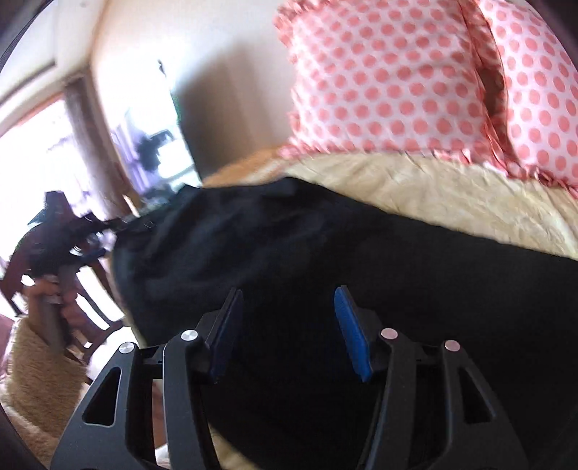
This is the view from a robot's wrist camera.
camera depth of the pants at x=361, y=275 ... 165 mm
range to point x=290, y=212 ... 253 mm
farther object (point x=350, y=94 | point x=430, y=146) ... point x=350, y=94
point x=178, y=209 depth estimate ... 337 mm
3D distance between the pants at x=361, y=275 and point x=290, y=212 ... 118 mm
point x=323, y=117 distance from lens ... 422 mm
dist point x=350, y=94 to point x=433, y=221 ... 312 mm
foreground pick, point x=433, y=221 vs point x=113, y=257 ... point x=433, y=221
